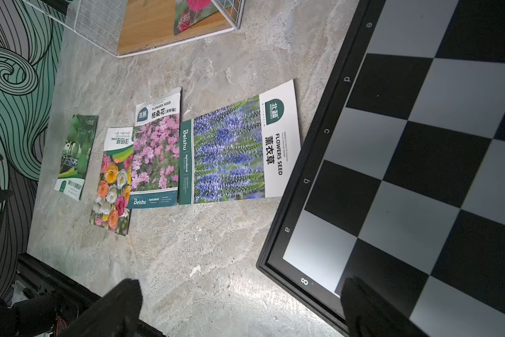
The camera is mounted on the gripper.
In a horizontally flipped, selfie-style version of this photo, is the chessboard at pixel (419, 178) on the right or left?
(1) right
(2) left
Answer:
2
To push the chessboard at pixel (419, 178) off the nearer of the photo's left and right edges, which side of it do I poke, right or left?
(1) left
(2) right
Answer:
1
